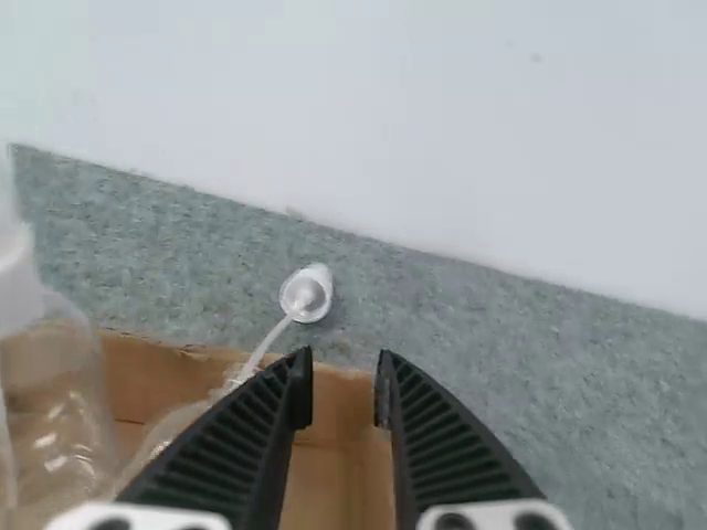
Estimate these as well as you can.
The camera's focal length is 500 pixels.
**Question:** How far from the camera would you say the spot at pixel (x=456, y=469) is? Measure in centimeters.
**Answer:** Roughly 9.3 centimeters

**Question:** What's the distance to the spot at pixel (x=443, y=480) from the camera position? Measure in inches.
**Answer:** Roughly 3.5 inches

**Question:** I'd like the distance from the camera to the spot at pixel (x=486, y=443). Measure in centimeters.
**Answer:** Roughly 10.0 centimeters

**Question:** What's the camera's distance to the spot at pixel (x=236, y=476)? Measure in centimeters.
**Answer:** Roughly 9.4 centimeters

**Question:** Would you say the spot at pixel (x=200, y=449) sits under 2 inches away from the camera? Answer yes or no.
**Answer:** No

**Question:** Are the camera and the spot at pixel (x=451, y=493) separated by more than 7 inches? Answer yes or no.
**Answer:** No

